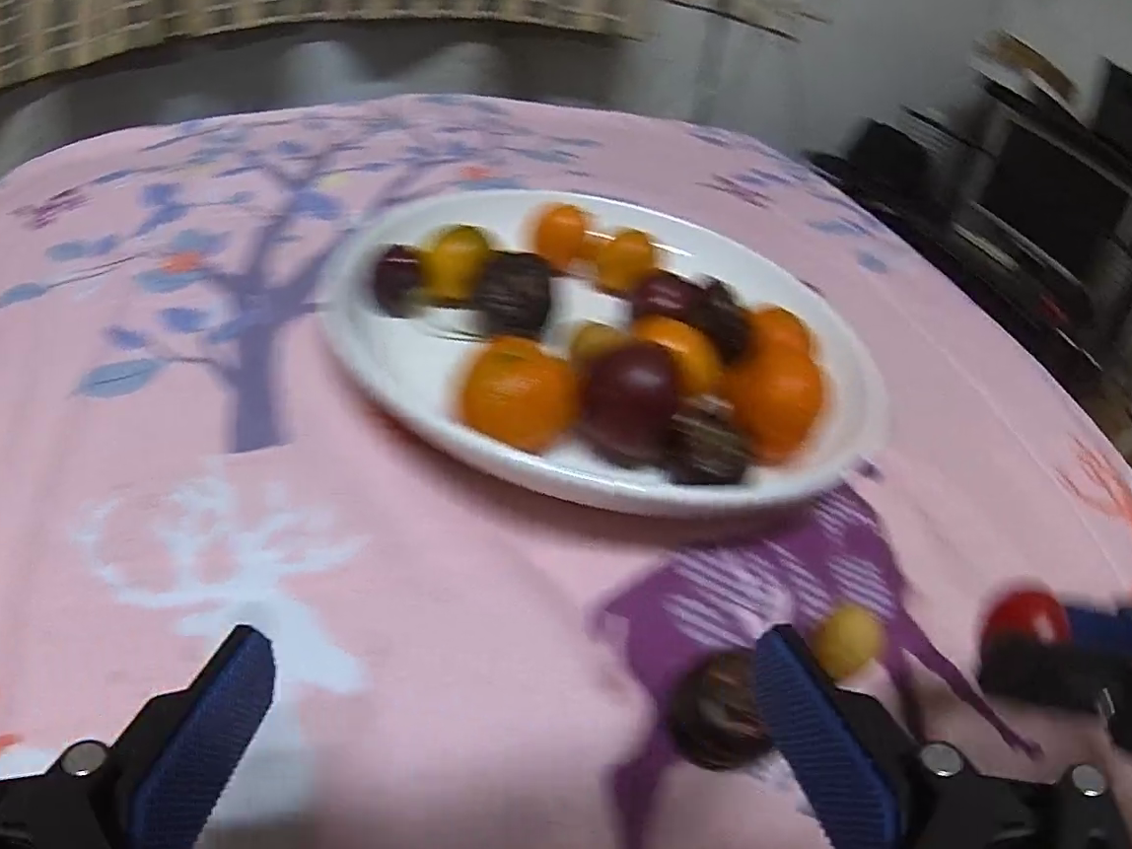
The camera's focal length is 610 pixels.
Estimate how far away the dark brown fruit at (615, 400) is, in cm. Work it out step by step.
True span ≈ 3.2 cm
Edges: (583, 395), (675, 410)
Apparent span = √((675 - 583)² + (410 - 395)²) = 93 px
Distance = focal length · true span / apparent span = 610 · 3.2 / 93 = 21.0 cm
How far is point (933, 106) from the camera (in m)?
1.07
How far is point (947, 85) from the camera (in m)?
1.03
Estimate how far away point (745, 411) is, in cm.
21.5
